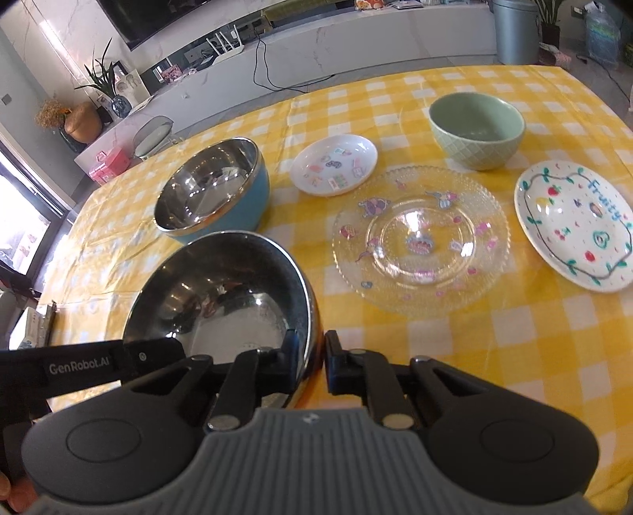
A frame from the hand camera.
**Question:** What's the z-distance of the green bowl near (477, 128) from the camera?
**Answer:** 10 inches.

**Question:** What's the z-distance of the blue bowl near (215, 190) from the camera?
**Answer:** 12 inches.

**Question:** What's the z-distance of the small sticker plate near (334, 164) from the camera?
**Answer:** 13 inches.

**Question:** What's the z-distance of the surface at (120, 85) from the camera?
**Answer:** 60 inches.

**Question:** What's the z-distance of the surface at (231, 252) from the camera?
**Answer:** 7 inches.

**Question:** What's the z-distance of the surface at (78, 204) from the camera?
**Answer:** 81 inches.

